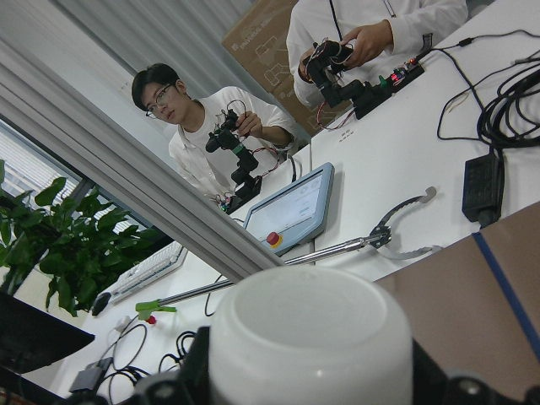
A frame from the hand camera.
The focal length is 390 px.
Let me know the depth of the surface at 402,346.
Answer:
10.8 cm
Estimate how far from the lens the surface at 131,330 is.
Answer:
121.6 cm
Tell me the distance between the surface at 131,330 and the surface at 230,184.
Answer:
68.0 cm
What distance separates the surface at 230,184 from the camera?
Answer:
162.7 cm
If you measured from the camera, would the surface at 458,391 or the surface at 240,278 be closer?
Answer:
The surface at 458,391
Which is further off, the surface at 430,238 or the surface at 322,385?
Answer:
The surface at 430,238
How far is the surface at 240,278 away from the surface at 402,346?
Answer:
41.8 cm
